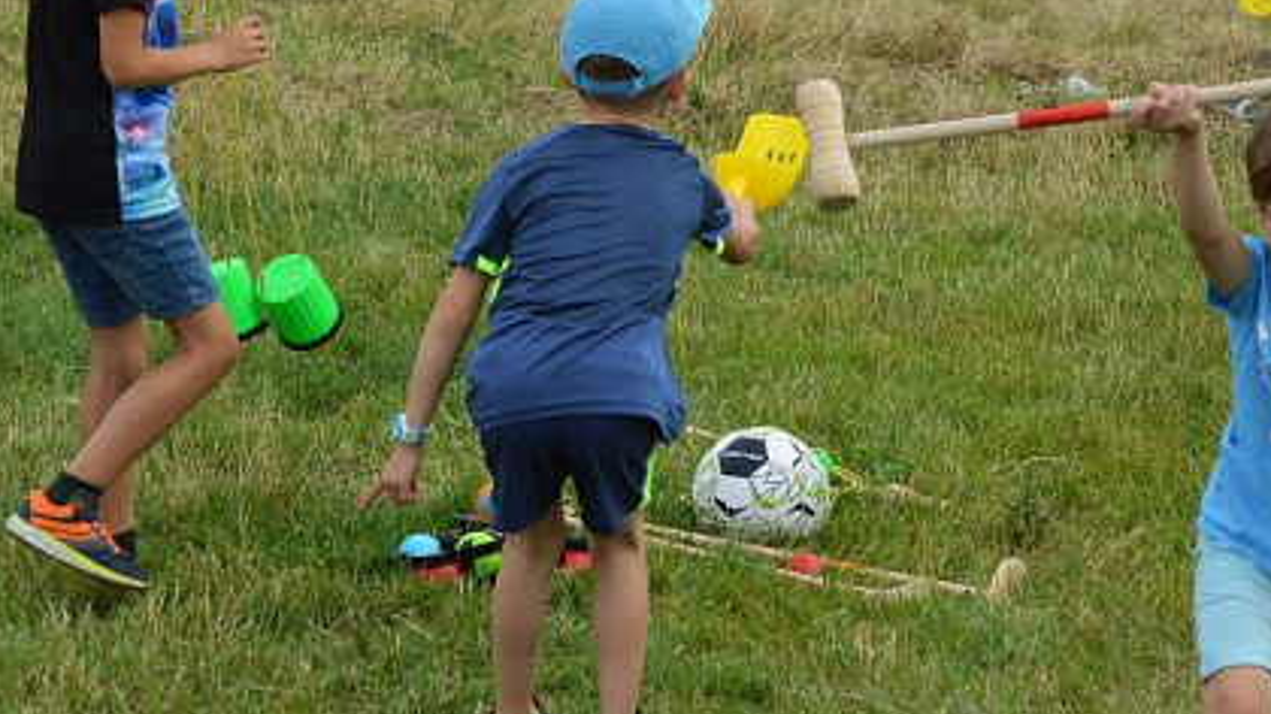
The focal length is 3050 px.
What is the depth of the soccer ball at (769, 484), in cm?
562.9
